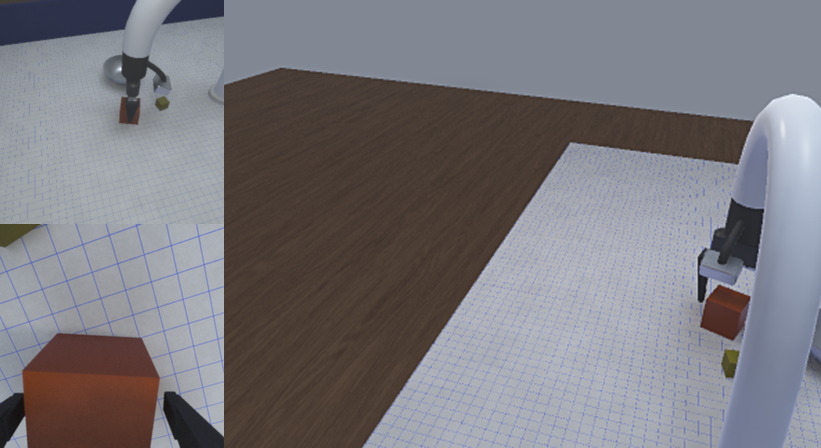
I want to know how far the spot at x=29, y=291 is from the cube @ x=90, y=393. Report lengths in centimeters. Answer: Roughly 8.3 cm.
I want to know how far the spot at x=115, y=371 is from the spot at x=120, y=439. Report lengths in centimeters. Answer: Roughly 3.3 cm.
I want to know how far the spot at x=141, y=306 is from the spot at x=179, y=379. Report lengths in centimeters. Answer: Roughly 6.1 cm.
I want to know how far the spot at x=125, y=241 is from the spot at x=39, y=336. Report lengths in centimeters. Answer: Roughly 8.4 cm.
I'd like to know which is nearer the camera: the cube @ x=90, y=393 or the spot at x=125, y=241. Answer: The cube @ x=90, y=393.
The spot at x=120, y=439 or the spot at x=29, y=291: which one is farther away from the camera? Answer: The spot at x=29, y=291.
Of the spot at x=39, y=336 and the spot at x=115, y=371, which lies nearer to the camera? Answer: The spot at x=115, y=371.
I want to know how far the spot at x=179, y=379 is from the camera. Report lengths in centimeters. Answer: Roughly 15.3 cm.
